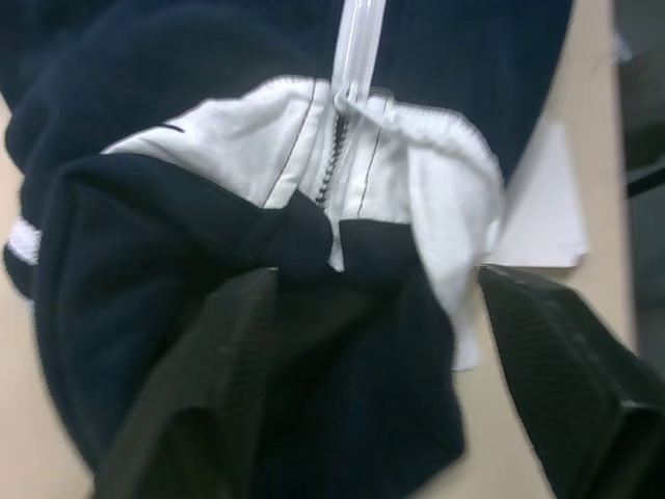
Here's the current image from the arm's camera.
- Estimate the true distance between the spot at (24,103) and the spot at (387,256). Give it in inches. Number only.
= 5.8
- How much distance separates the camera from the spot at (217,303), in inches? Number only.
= 3.1
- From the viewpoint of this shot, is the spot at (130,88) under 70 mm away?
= no
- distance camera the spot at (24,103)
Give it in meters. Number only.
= 0.150
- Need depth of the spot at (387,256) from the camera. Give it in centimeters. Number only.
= 15.9
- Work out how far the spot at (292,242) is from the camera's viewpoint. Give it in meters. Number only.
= 0.149
